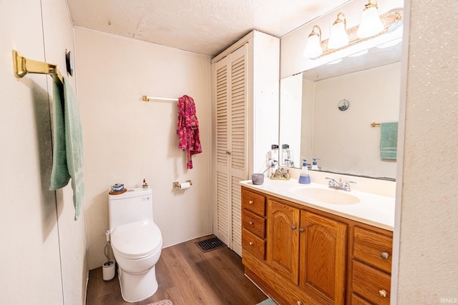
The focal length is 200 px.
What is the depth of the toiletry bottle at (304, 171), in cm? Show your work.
Endpoints: (304, 159), (304, 184)
Real size ≈ 22.0 cm
Apparent size = 184 - 159 = 25 px
Distance from the camera = focal length * real size / apparent size = 200 * 22.0 / 25 = 176.0 cm
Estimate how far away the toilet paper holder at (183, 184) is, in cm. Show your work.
Endpoints: (172, 186), (192, 183)
Real size ≈ 23.5 cm
Apparent size = sqrt((192 - 172)^2 + (186 - 183)^2) = 20 px
Distance from the camera = focal length * real size / apparent size = 200 * 23.5 / 20 = 235.0 cm
